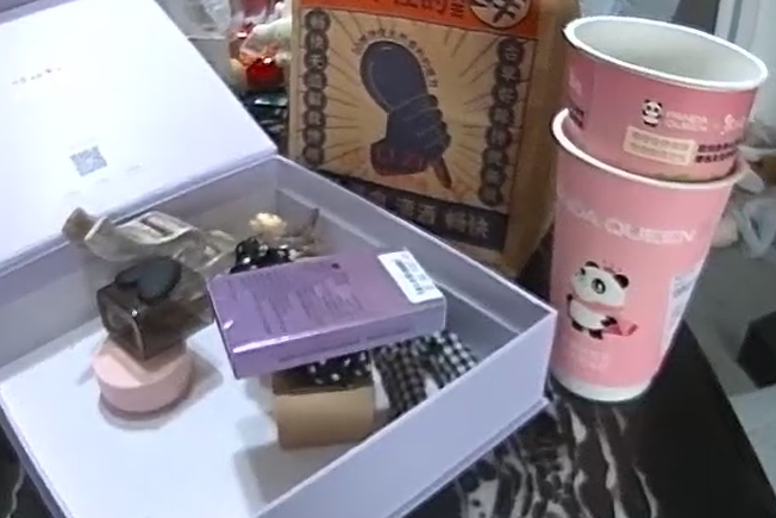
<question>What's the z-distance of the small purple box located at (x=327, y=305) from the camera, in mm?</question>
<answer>292 mm</answer>
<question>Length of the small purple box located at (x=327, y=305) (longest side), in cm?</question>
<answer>9.0 cm</answer>
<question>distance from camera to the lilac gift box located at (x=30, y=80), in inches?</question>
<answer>16.0 in</answer>
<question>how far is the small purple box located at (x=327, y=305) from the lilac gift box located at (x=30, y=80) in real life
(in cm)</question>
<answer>29.0 cm</answer>
